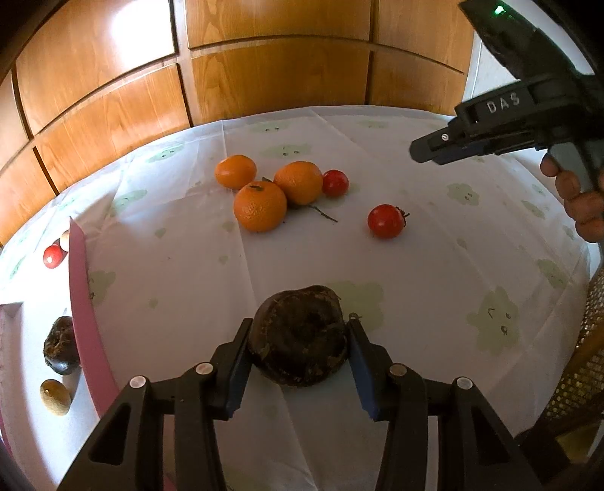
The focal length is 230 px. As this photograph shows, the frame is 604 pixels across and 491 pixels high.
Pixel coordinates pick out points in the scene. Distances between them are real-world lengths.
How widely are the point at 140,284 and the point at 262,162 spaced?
0.18m

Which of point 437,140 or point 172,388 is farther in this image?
point 437,140

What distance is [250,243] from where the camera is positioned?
0.17 m

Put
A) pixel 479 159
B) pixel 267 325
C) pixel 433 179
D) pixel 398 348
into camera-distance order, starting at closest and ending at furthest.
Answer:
pixel 267 325, pixel 398 348, pixel 433 179, pixel 479 159

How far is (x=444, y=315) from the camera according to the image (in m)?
0.13

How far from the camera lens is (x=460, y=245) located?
6.55 inches

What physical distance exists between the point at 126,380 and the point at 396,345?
6.41 inches

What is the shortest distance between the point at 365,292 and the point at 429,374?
65mm

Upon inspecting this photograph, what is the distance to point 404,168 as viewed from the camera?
24.3cm

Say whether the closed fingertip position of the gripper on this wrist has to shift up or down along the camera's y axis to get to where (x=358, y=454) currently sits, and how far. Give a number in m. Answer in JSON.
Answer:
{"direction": "down", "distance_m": 0.057}

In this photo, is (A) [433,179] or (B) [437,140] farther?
(A) [433,179]

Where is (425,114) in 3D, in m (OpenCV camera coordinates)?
(0.312, -0.370, 0.427)

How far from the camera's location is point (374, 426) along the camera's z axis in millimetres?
89

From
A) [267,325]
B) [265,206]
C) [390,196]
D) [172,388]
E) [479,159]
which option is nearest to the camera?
[172,388]

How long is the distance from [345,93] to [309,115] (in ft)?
0.47

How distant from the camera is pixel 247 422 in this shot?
9.2 cm

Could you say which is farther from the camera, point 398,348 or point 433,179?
point 433,179

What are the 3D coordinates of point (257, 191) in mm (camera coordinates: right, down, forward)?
(-30, -49, 152)

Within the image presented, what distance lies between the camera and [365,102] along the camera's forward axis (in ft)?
1.40

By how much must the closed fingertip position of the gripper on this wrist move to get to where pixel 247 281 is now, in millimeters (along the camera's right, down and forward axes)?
(-34, -23, 14)

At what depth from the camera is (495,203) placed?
0.21 m

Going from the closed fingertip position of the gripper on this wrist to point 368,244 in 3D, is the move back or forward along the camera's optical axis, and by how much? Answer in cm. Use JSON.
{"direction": "forward", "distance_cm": 3.5}

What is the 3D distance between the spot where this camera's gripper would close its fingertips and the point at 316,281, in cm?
2.9

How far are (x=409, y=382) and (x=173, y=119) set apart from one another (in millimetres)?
491

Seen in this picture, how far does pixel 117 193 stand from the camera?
22.1 cm

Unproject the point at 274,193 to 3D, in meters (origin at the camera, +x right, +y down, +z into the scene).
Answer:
(-0.018, -0.049, 0.156)

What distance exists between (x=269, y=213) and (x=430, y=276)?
12.3 centimetres
